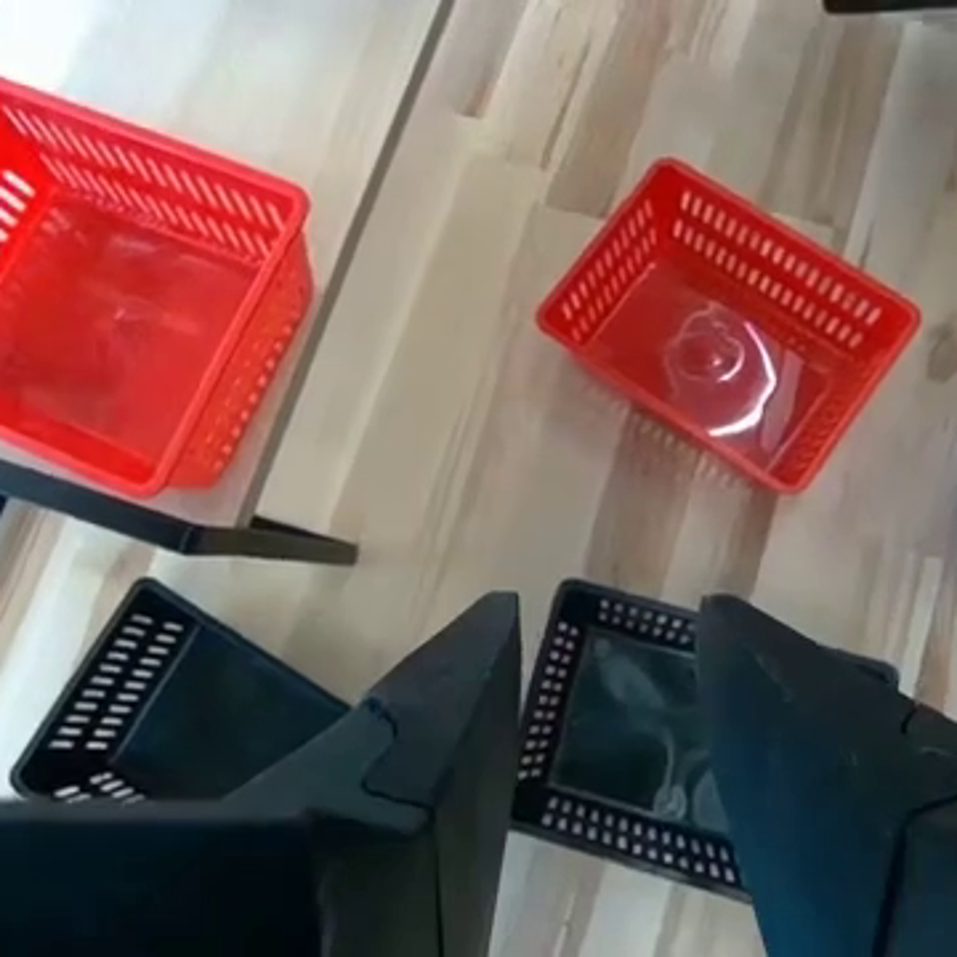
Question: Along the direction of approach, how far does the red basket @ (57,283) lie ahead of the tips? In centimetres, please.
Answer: About 25.3 cm, forward only.

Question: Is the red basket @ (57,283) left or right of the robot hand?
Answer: Going by the photo, left.

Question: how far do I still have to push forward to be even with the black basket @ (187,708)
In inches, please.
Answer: Estimated 11.3 in.

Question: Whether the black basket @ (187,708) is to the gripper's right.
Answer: No

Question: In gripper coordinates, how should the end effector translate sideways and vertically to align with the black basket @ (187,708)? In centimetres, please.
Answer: Shift 20.0 cm left and 20.8 cm down.

